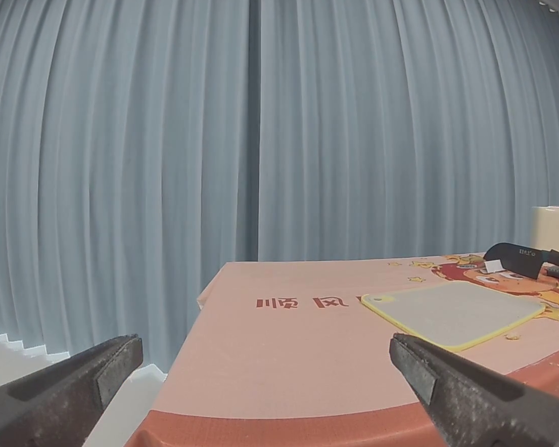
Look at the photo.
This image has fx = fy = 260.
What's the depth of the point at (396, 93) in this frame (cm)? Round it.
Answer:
125 centimetres.
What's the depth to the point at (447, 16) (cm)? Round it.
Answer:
125 centimetres.
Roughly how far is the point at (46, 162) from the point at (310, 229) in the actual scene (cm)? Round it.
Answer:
146 centimetres.
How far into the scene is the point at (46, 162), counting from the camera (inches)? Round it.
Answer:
43 inches.
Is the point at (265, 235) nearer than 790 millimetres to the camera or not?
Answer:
Nope.
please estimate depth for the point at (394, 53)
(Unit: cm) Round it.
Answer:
124 centimetres.
